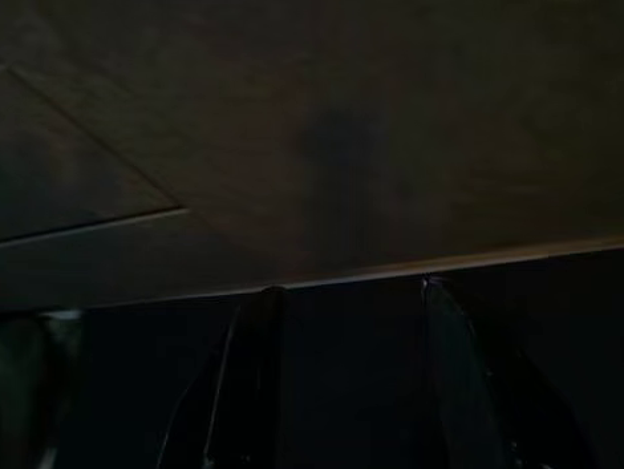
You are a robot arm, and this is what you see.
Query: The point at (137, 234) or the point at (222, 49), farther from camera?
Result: The point at (137, 234).
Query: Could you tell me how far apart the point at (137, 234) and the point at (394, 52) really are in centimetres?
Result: 42.6 cm.
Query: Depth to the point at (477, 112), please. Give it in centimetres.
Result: 43.6 cm.
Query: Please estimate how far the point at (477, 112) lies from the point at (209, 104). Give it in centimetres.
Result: 22.1 cm.
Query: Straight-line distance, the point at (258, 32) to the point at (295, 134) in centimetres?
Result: 11.6 cm.
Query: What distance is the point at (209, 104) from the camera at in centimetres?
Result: 44.4 cm.
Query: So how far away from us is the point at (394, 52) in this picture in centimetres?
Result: 38.3 cm.
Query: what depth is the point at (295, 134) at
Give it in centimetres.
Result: 47.4 cm.
